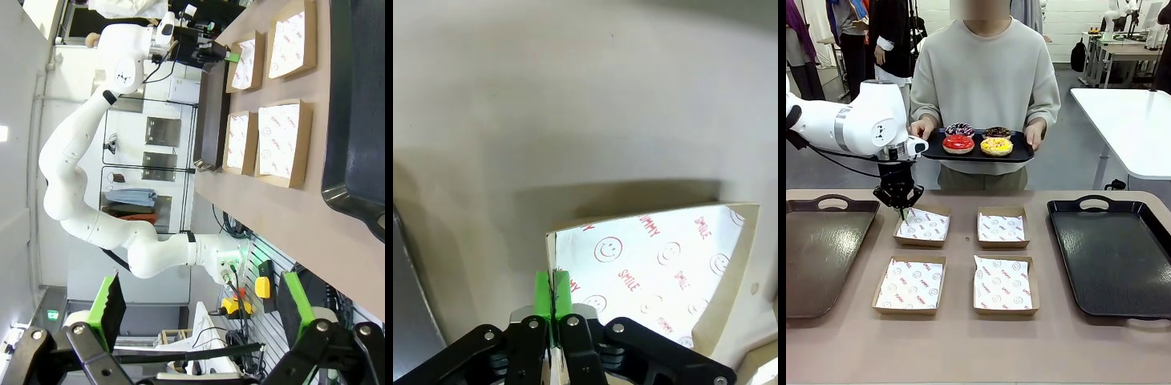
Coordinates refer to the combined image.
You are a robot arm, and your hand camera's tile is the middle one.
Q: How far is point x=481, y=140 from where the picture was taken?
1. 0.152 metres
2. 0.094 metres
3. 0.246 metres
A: 1
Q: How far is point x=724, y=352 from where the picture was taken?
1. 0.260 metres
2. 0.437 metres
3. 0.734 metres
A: 1
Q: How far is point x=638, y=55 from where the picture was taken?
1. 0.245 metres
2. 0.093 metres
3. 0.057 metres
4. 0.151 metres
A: 4
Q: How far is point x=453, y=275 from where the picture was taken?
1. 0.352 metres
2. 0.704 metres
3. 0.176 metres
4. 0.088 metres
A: 3
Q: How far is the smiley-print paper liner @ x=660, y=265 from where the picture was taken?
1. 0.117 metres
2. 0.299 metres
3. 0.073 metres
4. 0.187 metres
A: 4
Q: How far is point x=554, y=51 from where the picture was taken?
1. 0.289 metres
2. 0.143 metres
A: 2
